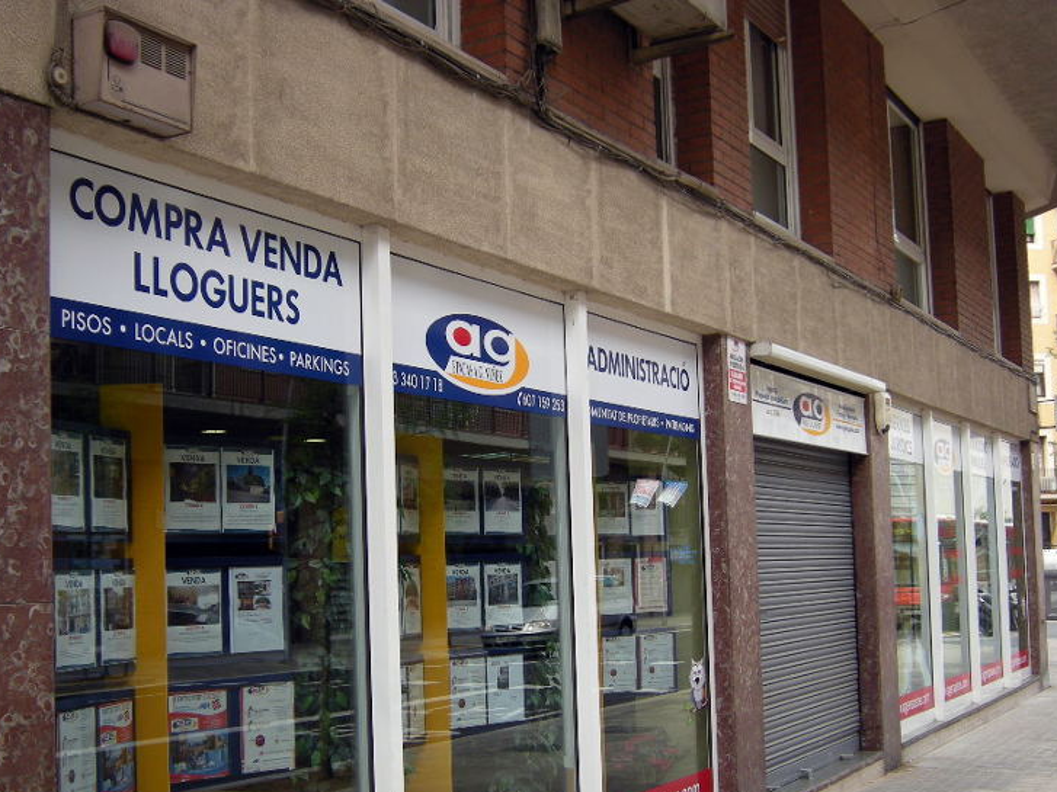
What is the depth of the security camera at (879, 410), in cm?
1022.9
